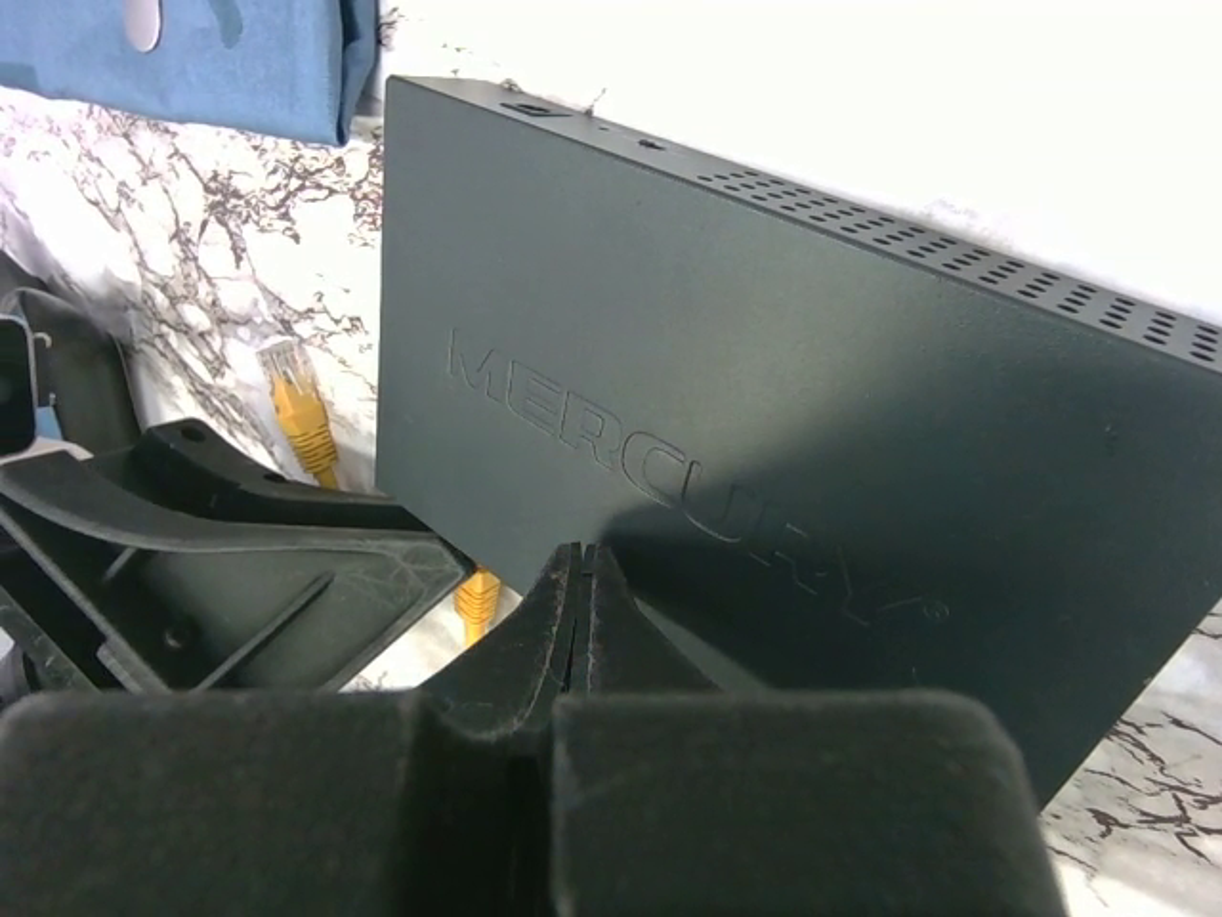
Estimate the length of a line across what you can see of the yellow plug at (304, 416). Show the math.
True size ≈ 1.6 cm
Edges: (280, 423), (326, 410)
Size in the image = √((326 - 280)² + (423 - 410)²) = 48 px
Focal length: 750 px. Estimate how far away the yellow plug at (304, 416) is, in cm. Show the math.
Distance = focal length × true size / size in the image = 750 × 1.6 / 48 = 25.0 cm
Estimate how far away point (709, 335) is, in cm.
11.8
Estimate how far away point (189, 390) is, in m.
0.315
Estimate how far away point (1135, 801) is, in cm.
12.6
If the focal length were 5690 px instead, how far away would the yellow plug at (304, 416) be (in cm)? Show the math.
Distance = focal length × true size / size in the image = 5690 × 1.6 / 48 = 189.7 cm
